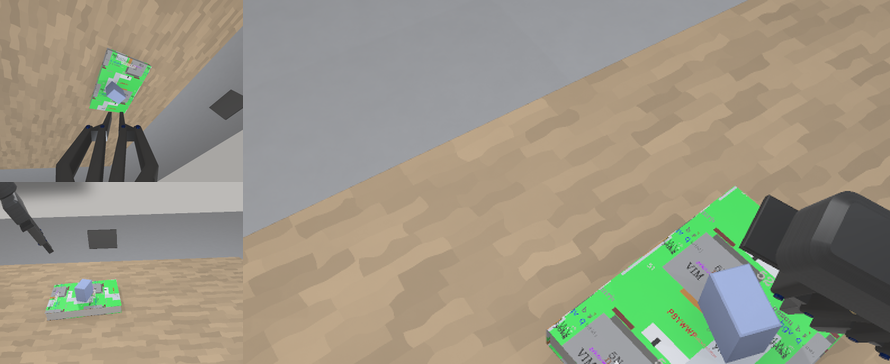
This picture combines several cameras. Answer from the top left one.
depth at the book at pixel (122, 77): 31.7 cm
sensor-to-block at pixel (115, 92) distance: 28.4 cm
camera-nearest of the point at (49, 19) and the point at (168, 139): the point at (49, 19)
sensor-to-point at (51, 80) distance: 30.5 cm
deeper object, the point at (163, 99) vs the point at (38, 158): the point at (38, 158)
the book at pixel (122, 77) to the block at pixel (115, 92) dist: 6.3 cm
